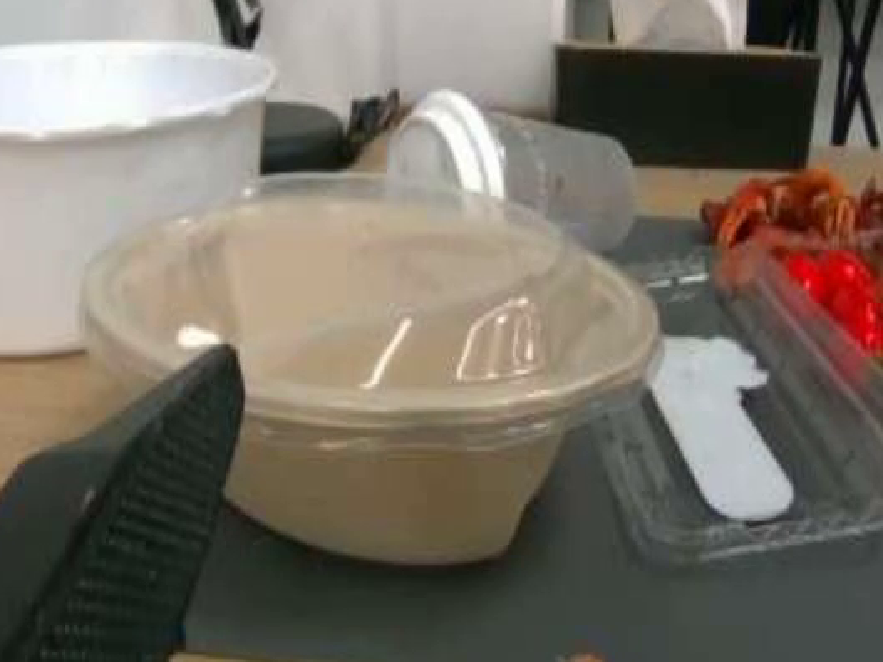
Input: What distance separates the dark box from the camera?
Output: 70.0 centimetres
Input: Length of the dark box (longest side)?
Output: 22.0 centimetres
